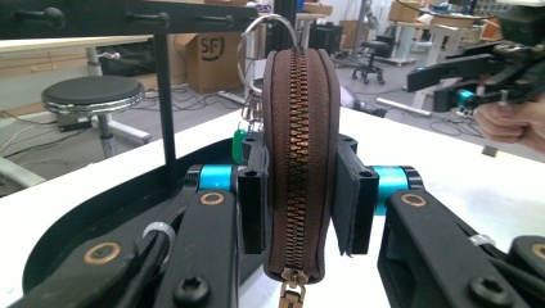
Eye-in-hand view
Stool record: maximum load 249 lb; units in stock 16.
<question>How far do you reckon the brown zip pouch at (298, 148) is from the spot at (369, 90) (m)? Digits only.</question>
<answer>3.08</answer>
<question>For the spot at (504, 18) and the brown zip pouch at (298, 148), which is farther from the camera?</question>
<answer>spot at (504, 18)</answer>
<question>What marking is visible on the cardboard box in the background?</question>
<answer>The cardboard box bears the letters "SF" in dark print.</answer>
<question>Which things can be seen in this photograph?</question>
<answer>A zipped case, a black gripper, a black rack, a round stool, a cardboard box, a white table and a person's hand are in view.</answer>
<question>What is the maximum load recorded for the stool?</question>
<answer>249 lb</answer>
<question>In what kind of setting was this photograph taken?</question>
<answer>The photograph was taken indoors, in what appears to be a workshop or laboratory with a white table.</answer>
